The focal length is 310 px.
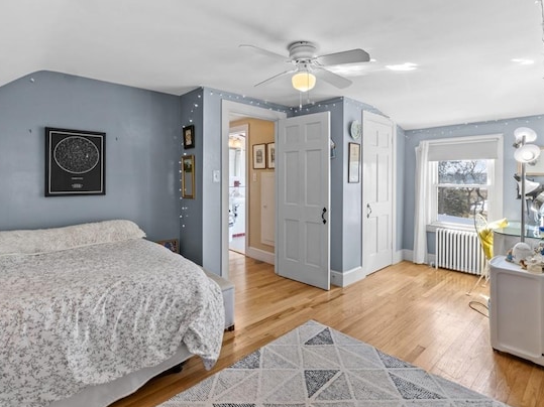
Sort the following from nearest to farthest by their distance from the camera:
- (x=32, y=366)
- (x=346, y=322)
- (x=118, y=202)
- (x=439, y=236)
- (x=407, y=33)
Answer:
(x=32, y=366) → (x=407, y=33) → (x=346, y=322) → (x=118, y=202) → (x=439, y=236)

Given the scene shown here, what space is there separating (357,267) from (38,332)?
132 inches

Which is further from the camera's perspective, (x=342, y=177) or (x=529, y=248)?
(x=342, y=177)

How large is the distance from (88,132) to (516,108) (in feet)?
15.6

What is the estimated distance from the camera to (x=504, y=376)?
205cm

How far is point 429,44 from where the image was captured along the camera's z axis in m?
2.22

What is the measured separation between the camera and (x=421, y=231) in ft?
15.6

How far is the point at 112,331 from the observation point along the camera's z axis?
1850 millimetres

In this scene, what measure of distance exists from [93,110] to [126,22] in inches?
58.7

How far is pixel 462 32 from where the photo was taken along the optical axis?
202cm

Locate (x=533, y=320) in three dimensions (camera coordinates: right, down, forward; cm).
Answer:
(190, 86, 215)

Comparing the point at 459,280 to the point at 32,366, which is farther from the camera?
the point at 459,280

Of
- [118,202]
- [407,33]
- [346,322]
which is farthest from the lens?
[118,202]

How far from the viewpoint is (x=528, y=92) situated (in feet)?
10.1

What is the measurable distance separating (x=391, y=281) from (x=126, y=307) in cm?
325

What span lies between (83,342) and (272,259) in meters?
3.44

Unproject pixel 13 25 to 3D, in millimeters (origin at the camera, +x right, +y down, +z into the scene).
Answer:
(-1426, -987, 1843)

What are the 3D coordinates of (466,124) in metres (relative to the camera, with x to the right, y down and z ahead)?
(2.81, -1.14, 4.35)

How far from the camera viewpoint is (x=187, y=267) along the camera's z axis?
2.25m

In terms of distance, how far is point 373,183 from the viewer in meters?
4.30

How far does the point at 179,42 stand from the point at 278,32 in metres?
0.76

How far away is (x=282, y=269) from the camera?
431 cm

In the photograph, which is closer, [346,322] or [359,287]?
[346,322]
